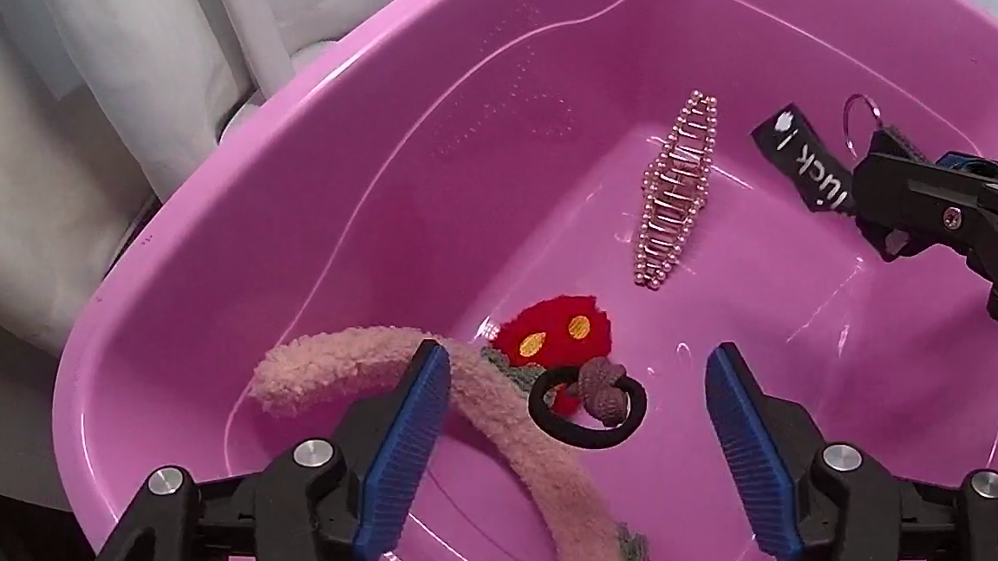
> Reading the image line by line, starting at the top like a page of text, which of the fuzzy pink headband or the pearl hair clip comes earlier?
The pearl hair clip
> If the pearl hair clip were shoved to the right across the picture, would it head toward the middle or the edge?
The edge
> If every pixel's x were replaced by width minus x, which side would the pearl hair clip land on, right or left?
Left
